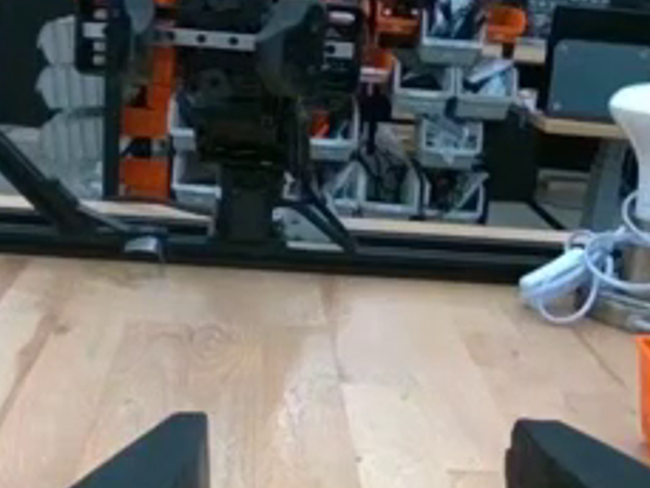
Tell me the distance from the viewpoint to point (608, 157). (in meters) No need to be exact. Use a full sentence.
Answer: In camera coordinates, point (608, 157) has a depth of 2.63 m.
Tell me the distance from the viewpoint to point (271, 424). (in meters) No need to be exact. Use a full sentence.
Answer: In camera coordinates, point (271, 424) has a depth of 0.49 m.
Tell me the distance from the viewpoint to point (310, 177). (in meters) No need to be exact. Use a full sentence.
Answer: In camera coordinates, point (310, 177) has a depth of 0.75 m.
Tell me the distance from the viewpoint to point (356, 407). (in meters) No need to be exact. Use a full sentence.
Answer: In camera coordinates, point (356, 407) has a depth of 0.52 m.
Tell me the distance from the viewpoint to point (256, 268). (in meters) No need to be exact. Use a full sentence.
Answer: In camera coordinates, point (256, 268) has a depth of 0.73 m.
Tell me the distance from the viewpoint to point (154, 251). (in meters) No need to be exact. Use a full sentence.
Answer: In camera coordinates, point (154, 251) has a depth of 0.71 m.
